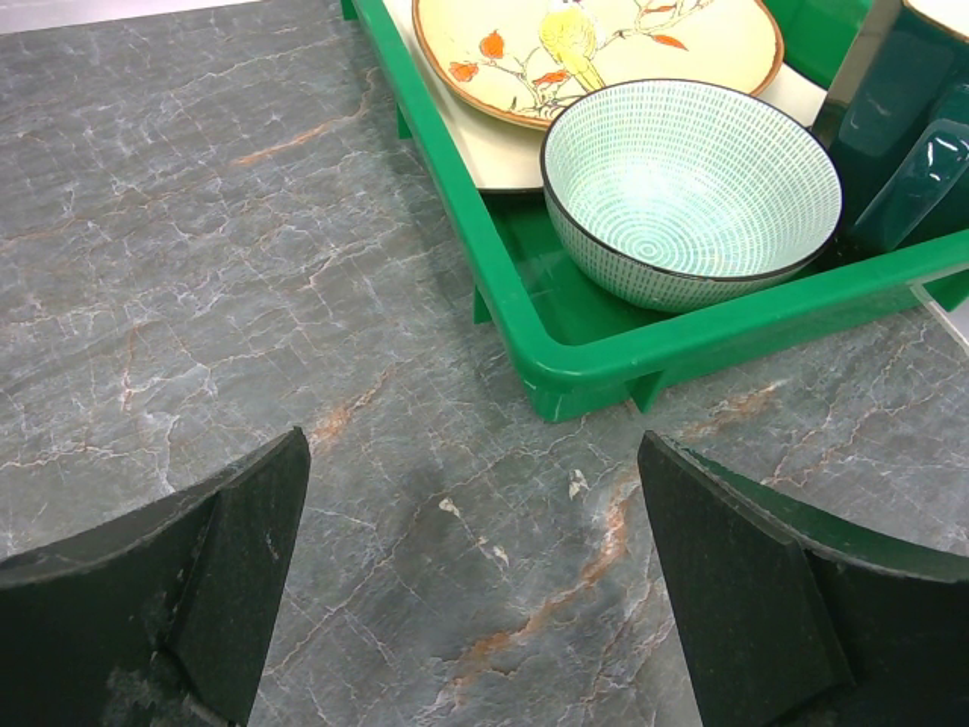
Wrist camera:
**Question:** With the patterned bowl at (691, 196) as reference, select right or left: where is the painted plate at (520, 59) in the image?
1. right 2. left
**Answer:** 2. left

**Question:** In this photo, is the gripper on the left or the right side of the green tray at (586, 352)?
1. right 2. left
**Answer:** 2. left

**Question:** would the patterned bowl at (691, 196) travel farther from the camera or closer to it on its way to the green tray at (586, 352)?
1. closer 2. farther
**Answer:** 1. closer

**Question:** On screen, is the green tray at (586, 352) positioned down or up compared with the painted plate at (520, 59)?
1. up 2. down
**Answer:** 2. down

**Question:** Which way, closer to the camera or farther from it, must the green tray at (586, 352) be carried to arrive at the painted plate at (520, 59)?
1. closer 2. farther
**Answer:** 2. farther

